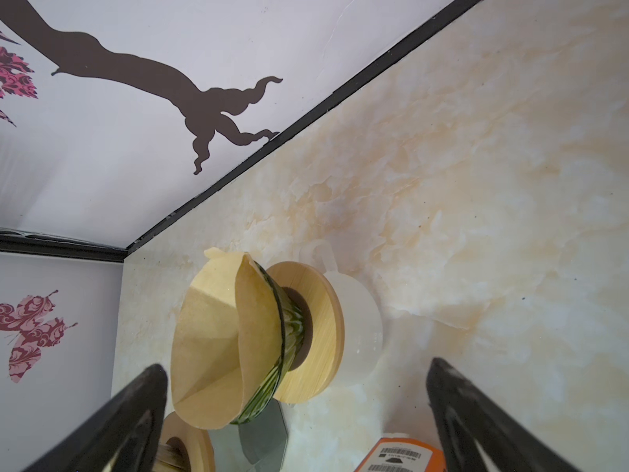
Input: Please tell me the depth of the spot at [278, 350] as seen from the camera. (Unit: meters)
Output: Estimated at 0.157 m.
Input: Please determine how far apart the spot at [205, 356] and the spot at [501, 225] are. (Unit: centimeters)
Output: Somewhere around 24.9 cm.
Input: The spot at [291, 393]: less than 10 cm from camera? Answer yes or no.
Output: no
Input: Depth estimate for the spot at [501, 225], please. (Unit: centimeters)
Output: I'd estimate 22.6 cm.
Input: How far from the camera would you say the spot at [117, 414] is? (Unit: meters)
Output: The camera is 0.070 m from the spot at [117, 414].
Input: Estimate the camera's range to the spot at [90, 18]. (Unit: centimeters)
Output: Estimated at 25.7 cm.
